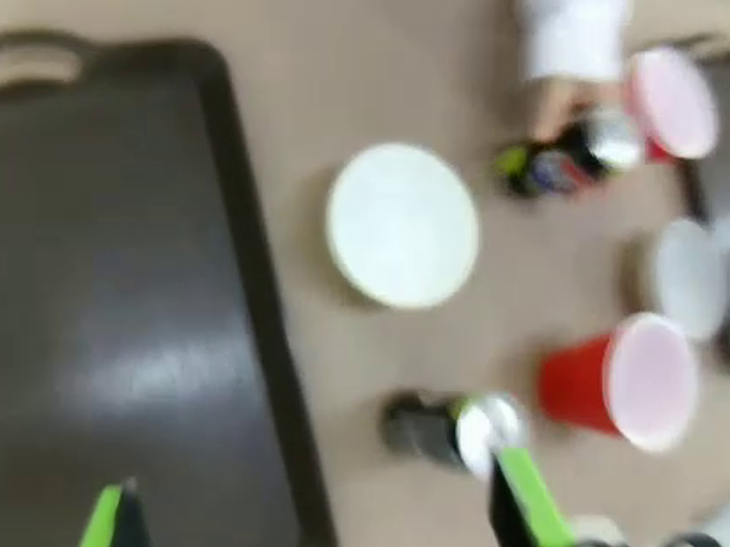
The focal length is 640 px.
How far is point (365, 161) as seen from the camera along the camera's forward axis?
0.437 metres

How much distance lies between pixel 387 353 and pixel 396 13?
291mm

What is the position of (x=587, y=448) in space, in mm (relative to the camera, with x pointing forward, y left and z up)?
(546, -203, -159)

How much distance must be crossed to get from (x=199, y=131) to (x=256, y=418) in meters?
0.204

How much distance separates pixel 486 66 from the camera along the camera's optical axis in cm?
56.5

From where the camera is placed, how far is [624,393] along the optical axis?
0.433m

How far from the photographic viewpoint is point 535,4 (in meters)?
0.500

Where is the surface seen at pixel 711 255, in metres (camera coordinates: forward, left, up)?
(0.601, -0.360, 0.013)

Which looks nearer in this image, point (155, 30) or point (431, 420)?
point (431, 420)

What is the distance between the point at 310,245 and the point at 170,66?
164 millimetres

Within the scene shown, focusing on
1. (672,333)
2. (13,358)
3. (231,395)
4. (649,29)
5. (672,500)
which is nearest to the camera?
(13,358)

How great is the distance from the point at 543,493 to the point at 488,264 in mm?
418

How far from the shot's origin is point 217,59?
0.424 metres

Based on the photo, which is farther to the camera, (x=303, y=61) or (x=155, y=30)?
(x=303, y=61)

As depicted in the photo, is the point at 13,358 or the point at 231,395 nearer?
the point at 13,358

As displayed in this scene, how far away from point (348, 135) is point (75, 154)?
0.677 ft

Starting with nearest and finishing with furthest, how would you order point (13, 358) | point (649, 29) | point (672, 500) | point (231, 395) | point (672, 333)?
1. point (13, 358)
2. point (231, 395)
3. point (672, 333)
4. point (672, 500)
5. point (649, 29)

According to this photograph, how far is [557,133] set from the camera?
1.585 feet

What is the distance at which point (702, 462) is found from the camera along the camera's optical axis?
0.616 m

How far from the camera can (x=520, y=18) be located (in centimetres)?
59.8

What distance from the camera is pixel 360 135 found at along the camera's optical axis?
49.5 cm

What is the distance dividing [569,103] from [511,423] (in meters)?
0.264

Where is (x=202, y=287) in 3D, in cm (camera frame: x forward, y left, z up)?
(42.1, 10.8, -1.0)
